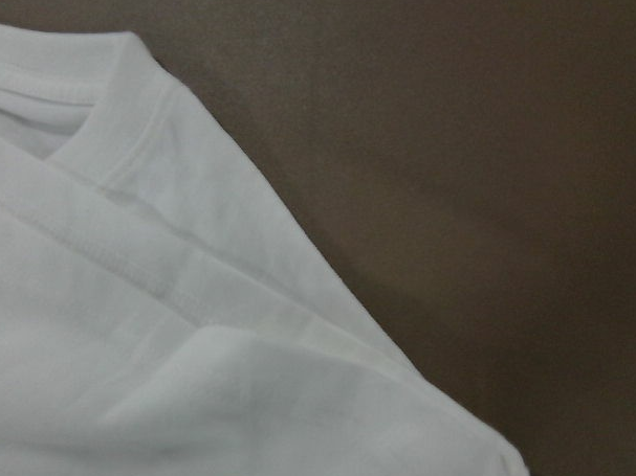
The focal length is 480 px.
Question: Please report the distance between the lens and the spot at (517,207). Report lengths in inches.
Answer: That's 6.2 in.

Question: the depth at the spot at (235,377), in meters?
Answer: Approximately 0.166 m.

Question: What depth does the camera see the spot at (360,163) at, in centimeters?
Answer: The spot at (360,163) sits about 16.8 cm away.

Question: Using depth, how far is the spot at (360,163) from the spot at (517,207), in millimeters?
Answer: Straight line: 54 mm.

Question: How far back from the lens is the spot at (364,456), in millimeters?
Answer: Around 160 mm.

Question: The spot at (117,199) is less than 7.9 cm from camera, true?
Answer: Nope

